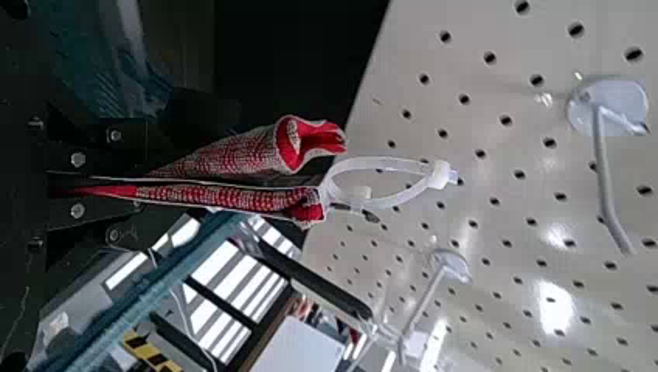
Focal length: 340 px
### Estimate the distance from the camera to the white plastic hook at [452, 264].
About 30.0 cm from the camera.

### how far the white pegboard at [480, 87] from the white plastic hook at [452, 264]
About 16.1 cm, straight-line.

